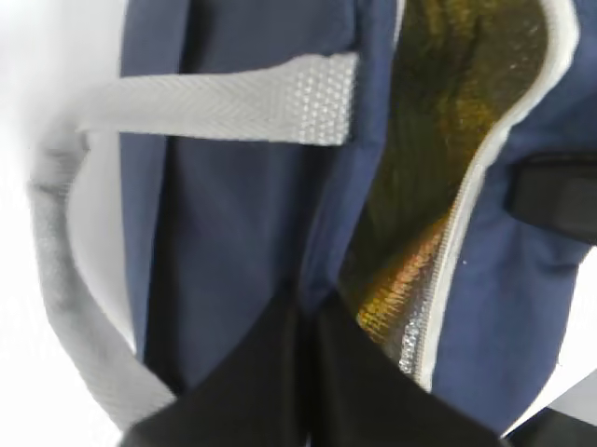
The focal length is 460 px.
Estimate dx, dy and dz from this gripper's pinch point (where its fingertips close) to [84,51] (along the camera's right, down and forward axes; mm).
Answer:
(-134, -128, 165)

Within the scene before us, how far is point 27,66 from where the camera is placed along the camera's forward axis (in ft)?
0.905

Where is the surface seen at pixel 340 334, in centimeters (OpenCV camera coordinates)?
(0.8, 2.5, 9.1)

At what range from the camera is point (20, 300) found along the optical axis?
0.286 meters

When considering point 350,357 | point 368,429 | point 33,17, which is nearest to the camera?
point 368,429

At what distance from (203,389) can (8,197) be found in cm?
26.0

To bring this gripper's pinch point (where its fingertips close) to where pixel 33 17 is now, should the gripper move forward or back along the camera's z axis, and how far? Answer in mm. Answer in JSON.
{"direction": "forward", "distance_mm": 157}

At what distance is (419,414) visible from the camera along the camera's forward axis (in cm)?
6.4

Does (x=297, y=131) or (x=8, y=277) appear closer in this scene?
(x=297, y=131)

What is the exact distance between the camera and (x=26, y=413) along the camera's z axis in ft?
0.964

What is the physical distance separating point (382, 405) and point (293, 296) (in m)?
0.045

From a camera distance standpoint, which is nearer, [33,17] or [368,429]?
[368,429]

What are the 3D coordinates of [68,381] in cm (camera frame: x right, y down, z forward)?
(-15.0, 11.4, 30.3)

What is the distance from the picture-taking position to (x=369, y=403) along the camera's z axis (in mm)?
67

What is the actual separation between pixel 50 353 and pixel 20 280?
5.2 cm

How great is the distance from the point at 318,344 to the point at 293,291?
0.79 inches

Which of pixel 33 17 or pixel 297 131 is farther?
pixel 33 17

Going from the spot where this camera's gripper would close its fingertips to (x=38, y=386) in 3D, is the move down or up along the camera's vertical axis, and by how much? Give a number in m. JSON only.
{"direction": "down", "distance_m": 0.083}

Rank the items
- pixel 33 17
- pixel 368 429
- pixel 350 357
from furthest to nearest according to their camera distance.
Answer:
pixel 33 17, pixel 350 357, pixel 368 429

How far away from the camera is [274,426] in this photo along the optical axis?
0.059m

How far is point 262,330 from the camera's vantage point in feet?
0.303

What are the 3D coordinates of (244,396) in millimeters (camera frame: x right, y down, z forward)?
(-8, 28, 69)

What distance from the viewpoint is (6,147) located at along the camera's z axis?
0.894ft

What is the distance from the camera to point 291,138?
10.9 cm

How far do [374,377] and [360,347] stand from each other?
0.035 feet

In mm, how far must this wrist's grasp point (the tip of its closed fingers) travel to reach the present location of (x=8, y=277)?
240
